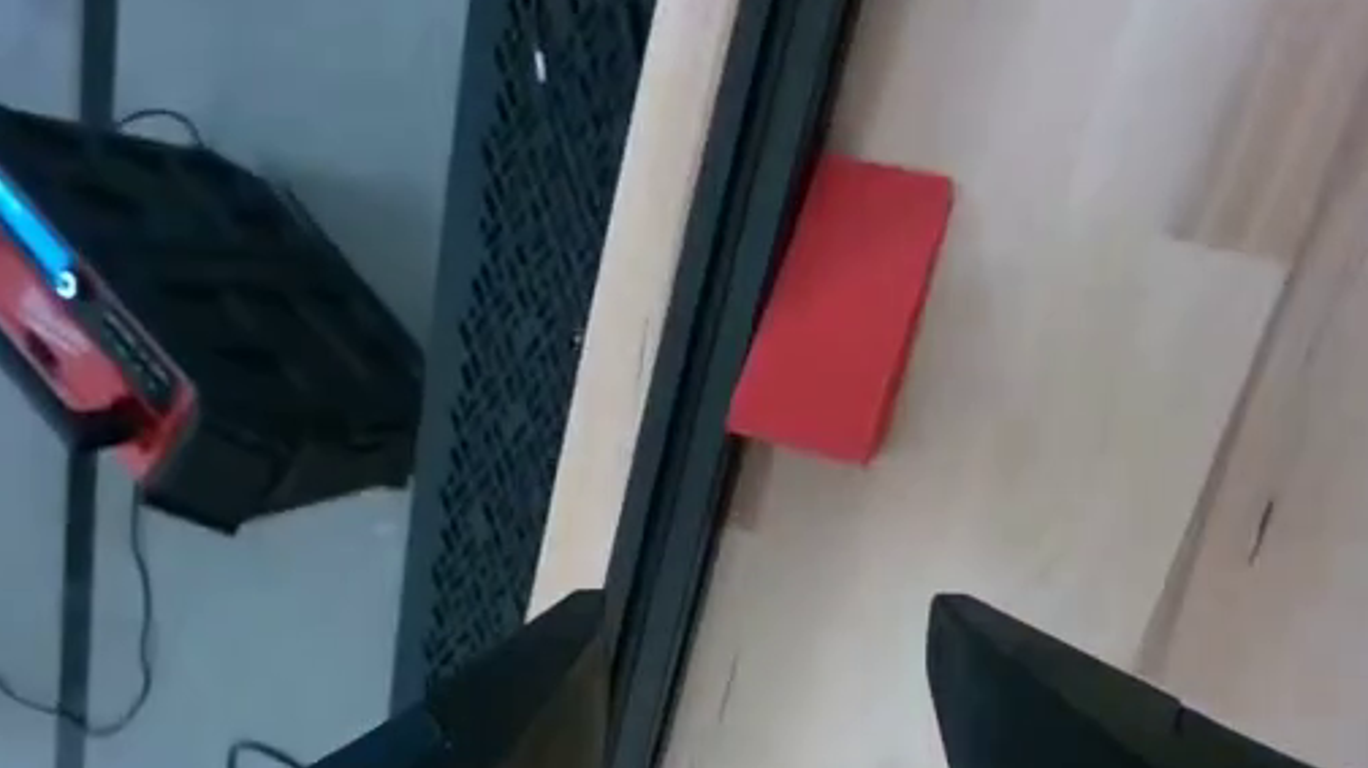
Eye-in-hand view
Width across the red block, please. 3.0 centimeters
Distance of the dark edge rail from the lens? 19.3 centimeters
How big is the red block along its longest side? 6.4 centimeters
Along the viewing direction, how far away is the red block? 18.2 centimeters
